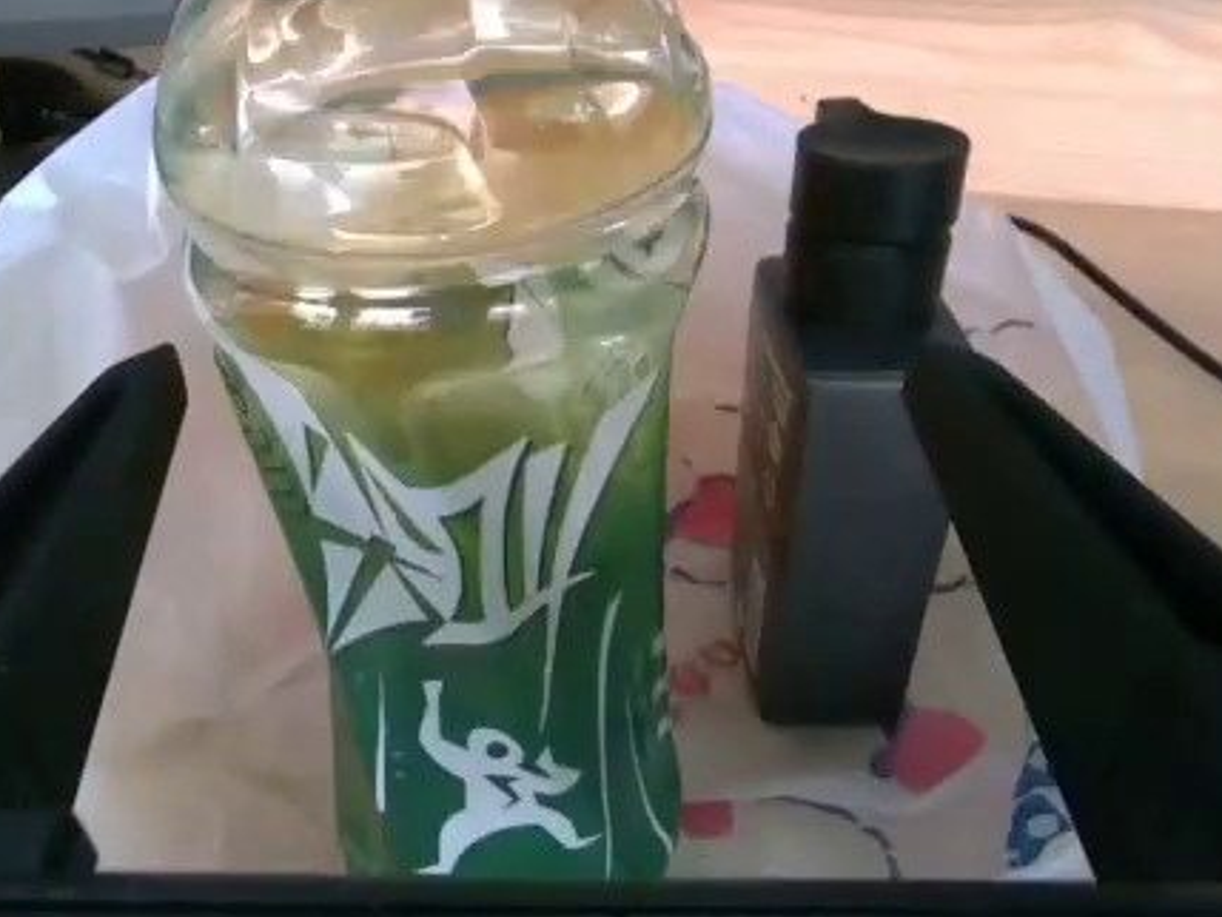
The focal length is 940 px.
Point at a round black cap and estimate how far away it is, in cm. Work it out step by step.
Position in the image: (881, 163)
Opposite edges: (797, 169), (964, 186)
Span in the image = sqrt((964 - 797)^2 + (186 - 169)^2) = 168 px
Actual span ≈ 2.9 cm
Distance = focal length * actual span / span in the image = 940 * 2.9 / 168 = 16.2 cm
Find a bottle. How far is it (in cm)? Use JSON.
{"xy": [844, 519], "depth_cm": 18.3}
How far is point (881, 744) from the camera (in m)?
0.206
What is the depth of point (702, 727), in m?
0.219
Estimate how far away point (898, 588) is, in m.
0.190
